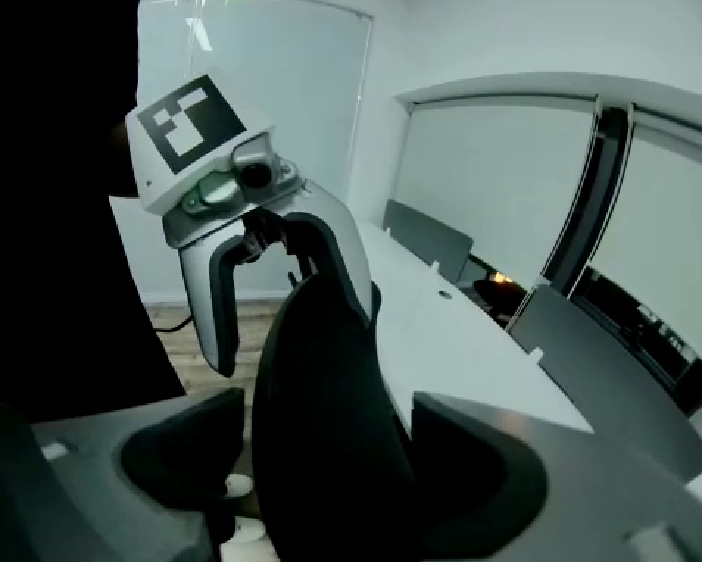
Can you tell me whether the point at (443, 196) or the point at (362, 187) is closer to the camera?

The point at (443, 196)

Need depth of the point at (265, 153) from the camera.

4.7 inches

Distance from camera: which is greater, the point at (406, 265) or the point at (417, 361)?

The point at (406, 265)

